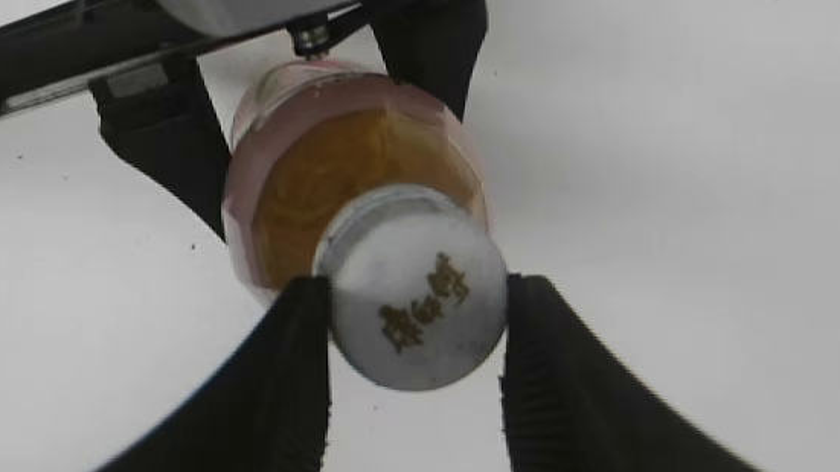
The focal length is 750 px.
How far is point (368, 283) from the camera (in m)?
0.10
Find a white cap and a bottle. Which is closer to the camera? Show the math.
White cap: pixel (418, 274), depth ~ 9.6 cm
Bottle: pixel (354, 180), depth ~ 12.2 cm
Comparison: 9.6 < 12.2
Answer: white cap
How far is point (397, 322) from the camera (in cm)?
9.6
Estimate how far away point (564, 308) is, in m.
0.10
